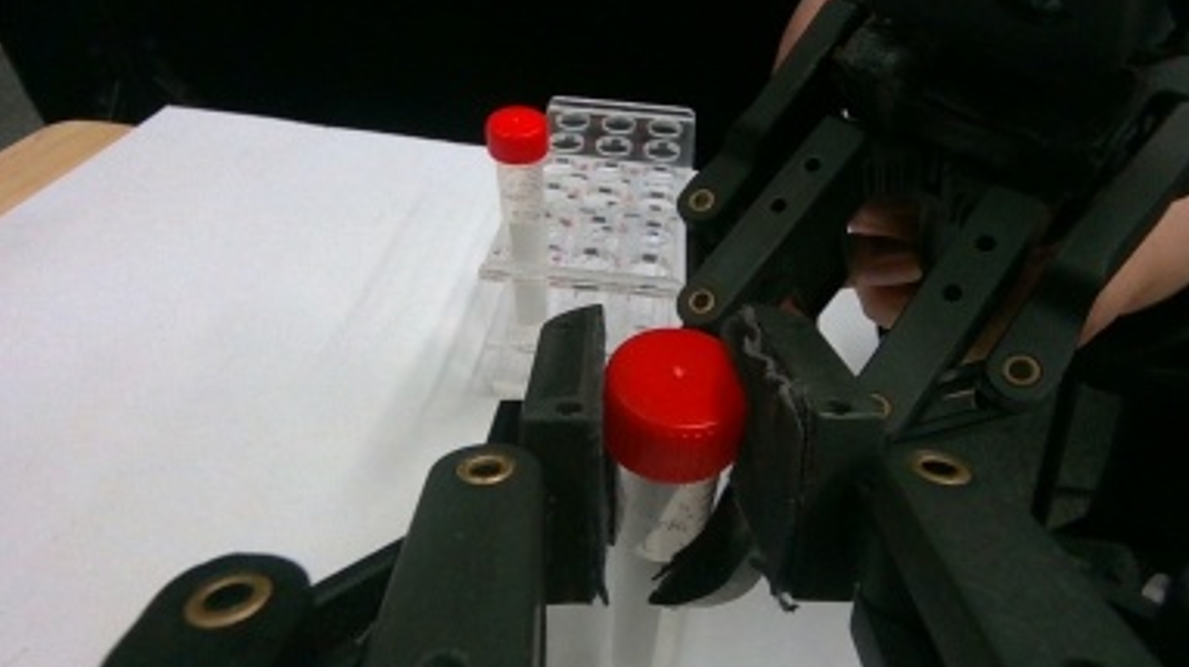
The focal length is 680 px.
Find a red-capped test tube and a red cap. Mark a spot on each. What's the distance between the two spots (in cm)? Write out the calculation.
Red-capped test tube: pixel (513, 125), depth ≈ 22.8 cm
Red cap: pixel (675, 398), depth ≈ 8.5 cm
Offset in the image plane ≈ 9.0 cm
Depth offset = 22.8 - 8.5 = 14.3 cm
Total distance = sqrt(offset in the image plane^2 + depth offset^2) = sqrt(9.0^2 + 14.3^2) = 16.9 cm
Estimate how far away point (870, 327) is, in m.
0.35
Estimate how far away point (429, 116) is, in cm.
104.6
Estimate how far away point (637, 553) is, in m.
0.11
